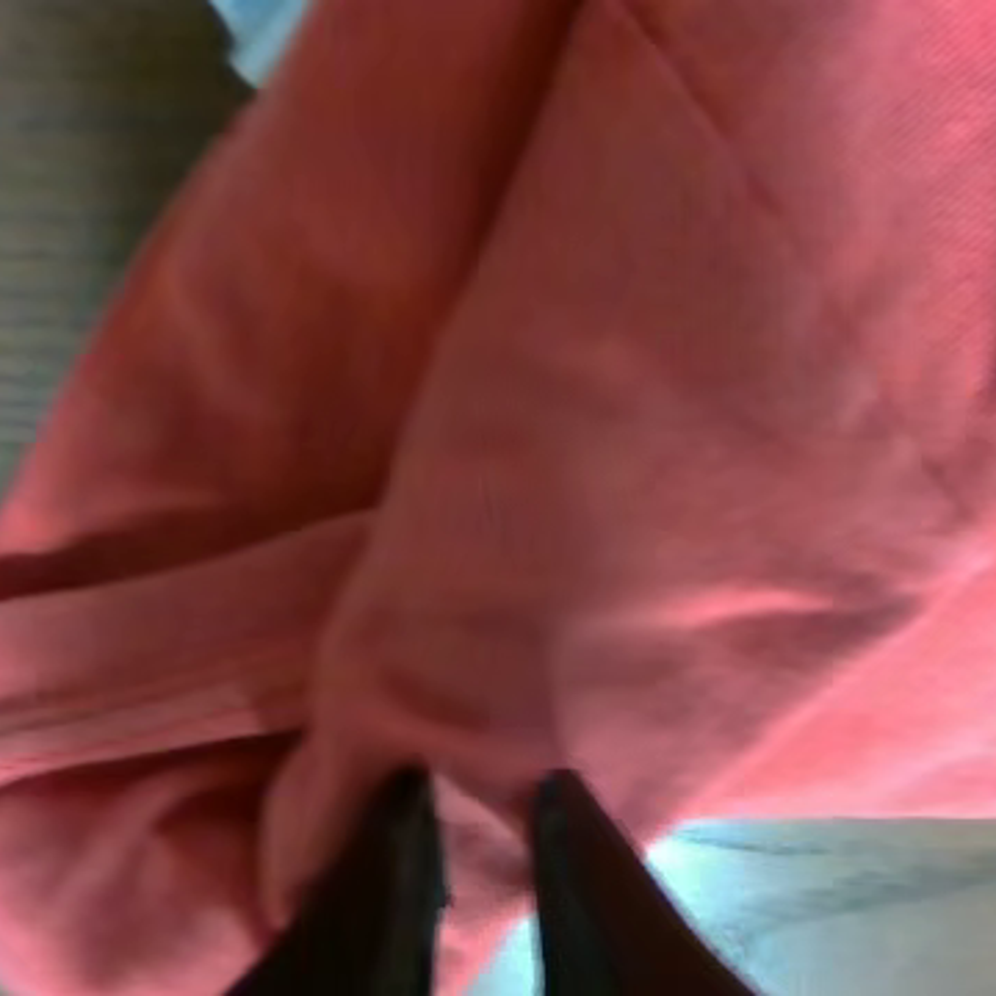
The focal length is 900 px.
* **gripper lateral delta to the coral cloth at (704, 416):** Right by 0.024 m
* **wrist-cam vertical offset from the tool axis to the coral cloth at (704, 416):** Up by 0.039 m
